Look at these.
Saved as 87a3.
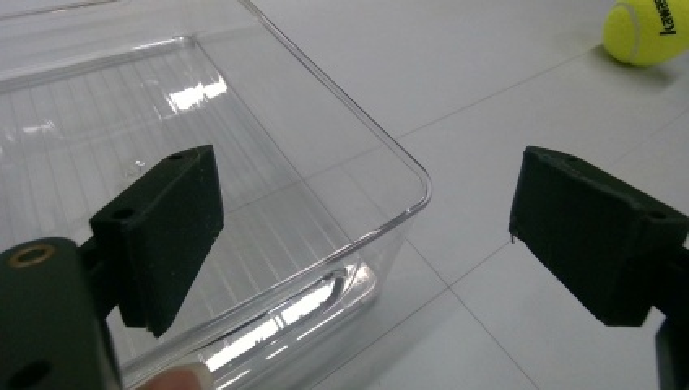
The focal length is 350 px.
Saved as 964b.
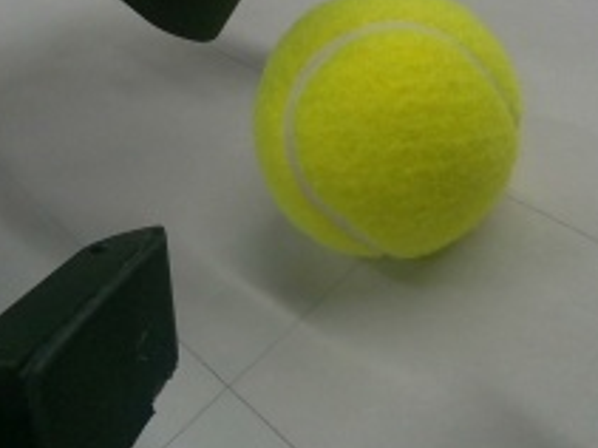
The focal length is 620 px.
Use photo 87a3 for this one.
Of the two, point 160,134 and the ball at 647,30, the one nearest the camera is point 160,134.
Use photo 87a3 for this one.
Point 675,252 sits 64 mm from the camera.
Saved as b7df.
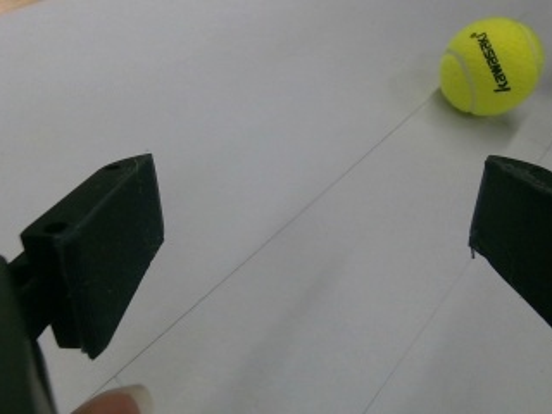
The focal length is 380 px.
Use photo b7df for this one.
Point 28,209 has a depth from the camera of 212 mm.
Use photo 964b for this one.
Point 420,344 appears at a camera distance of 150 mm.
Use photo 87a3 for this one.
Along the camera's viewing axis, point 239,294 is 149 mm out.
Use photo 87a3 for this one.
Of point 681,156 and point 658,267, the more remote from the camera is point 681,156.
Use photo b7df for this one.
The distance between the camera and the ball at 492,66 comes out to 237 mm.
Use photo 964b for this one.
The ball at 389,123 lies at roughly 123 mm from the camera.
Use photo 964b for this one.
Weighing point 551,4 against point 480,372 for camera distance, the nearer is point 480,372.
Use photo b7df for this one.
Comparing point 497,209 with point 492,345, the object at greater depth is point 492,345.
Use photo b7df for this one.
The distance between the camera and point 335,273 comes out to 202 mm.
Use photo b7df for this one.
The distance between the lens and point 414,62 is 318 mm.
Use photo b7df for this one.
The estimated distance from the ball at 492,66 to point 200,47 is 217 mm.
